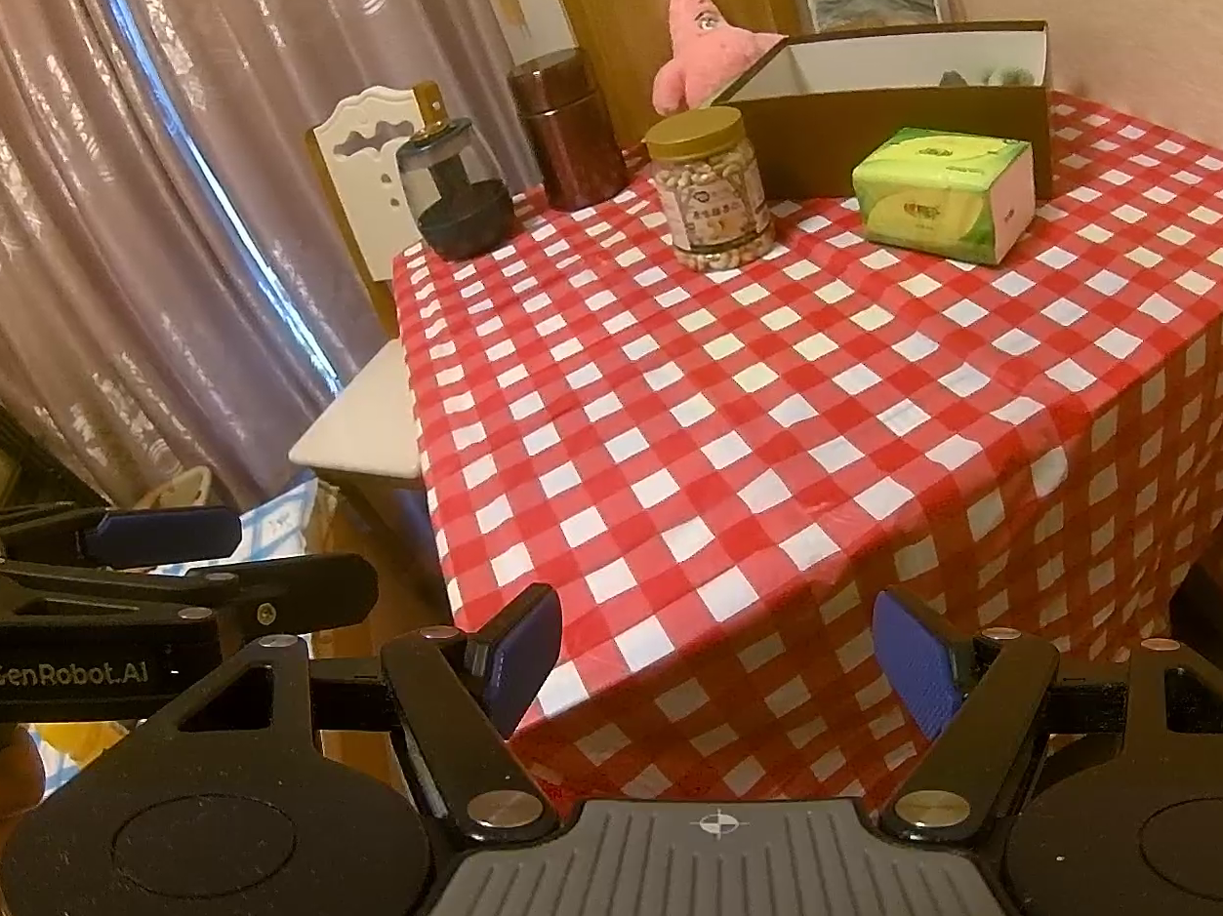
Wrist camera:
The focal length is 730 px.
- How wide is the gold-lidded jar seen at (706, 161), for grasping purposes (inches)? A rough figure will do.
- about 4 inches
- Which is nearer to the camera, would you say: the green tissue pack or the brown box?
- the green tissue pack
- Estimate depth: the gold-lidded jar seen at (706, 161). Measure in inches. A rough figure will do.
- about 25 inches
